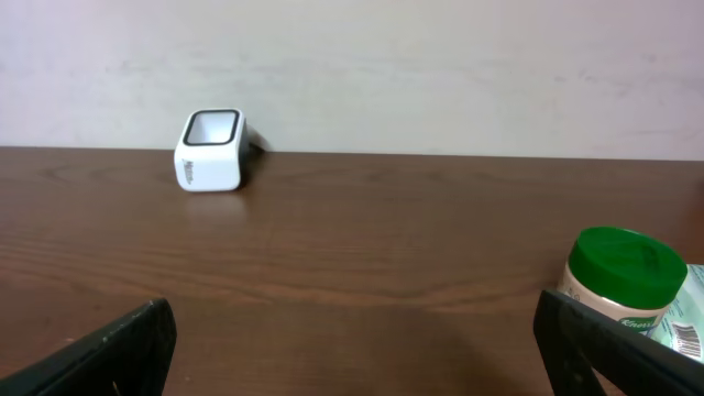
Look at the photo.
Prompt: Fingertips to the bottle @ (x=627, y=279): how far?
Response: 0.231 m

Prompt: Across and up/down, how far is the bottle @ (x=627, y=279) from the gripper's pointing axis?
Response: right 0.183 m and down 0.076 m

